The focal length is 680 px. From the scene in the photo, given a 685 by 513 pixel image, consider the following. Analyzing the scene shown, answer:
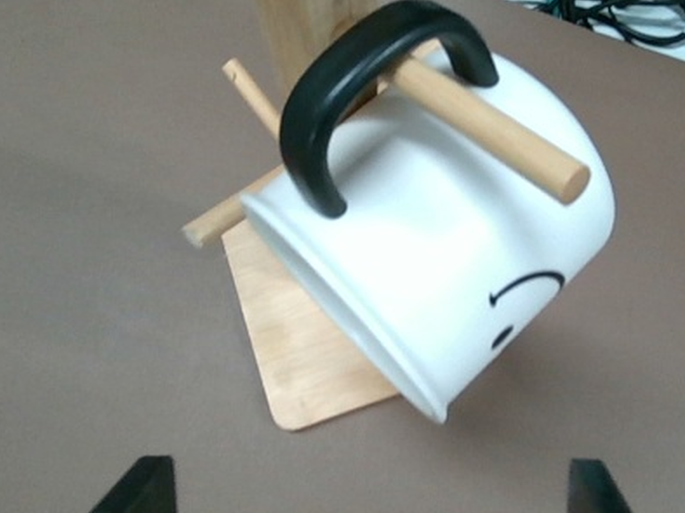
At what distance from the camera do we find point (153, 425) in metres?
0.459

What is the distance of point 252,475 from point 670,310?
1.005 ft

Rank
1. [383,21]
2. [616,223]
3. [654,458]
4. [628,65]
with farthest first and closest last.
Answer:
1. [628,65]
2. [616,223]
3. [654,458]
4. [383,21]

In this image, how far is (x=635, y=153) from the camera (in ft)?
1.610

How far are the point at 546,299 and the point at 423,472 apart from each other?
10.44 inches

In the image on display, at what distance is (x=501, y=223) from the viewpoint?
182mm

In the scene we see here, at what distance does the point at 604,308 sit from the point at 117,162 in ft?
1.216

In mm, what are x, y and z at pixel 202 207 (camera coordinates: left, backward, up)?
(101, -503, 36)

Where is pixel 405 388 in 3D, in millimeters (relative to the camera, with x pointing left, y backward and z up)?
(-19, -200, -39)

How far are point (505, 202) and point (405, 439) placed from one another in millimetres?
296

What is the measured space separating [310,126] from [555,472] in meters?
0.352

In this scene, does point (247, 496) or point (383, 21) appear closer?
point (383, 21)

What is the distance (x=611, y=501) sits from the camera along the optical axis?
0.124m

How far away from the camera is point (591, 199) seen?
191mm

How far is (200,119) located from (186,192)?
60 millimetres

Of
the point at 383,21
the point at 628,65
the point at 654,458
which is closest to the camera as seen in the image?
the point at 383,21

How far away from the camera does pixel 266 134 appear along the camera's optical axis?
0.517 m

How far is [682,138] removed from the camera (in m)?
0.492

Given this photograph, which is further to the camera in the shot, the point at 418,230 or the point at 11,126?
the point at 11,126

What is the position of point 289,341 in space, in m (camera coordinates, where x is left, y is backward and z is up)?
(0.035, -0.462, -0.057)

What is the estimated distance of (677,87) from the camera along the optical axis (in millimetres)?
504

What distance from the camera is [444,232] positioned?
0.590 feet

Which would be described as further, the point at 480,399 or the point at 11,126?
the point at 11,126
